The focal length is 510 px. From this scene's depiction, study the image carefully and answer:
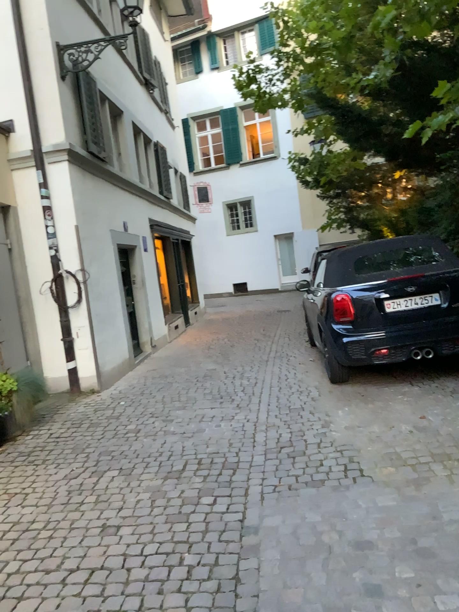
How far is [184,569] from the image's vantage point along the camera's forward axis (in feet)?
7.79

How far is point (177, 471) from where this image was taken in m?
3.50

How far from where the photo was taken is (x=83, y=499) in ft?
10.5

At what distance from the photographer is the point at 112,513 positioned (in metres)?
2.97

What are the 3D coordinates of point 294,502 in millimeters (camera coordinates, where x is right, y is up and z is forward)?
(368, -1138, 2869)

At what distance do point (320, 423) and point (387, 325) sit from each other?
4.49 ft

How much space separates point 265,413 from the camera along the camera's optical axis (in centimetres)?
459

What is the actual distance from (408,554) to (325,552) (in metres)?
0.36

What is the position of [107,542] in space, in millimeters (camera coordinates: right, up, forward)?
(-629, -1267, 2662)

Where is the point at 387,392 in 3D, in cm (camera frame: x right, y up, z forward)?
(145, -84, 466)

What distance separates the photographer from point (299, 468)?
3.32 m

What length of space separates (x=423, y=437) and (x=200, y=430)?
5.83ft

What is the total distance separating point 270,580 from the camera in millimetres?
2205

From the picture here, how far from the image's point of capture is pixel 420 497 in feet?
8.95

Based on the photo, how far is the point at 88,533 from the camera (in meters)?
2.78
